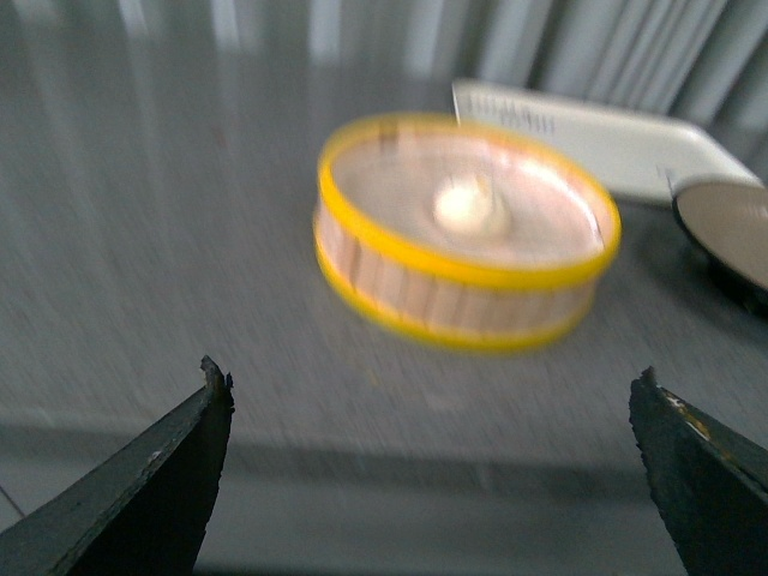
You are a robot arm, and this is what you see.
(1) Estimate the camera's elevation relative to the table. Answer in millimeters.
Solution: 214 mm
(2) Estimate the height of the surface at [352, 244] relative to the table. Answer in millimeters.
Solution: 46 mm
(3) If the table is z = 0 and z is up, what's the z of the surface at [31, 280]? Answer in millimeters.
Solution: 0 mm
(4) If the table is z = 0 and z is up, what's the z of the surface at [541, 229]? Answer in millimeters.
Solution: 28 mm
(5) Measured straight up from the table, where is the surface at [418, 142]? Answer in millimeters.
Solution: 47 mm
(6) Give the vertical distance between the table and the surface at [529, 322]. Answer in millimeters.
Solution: 27 mm
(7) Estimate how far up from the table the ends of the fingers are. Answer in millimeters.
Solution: 133 mm
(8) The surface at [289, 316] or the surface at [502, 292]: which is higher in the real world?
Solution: the surface at [502, 292]
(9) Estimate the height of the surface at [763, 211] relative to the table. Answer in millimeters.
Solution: 32 mm
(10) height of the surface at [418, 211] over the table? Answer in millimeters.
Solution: 28 mm
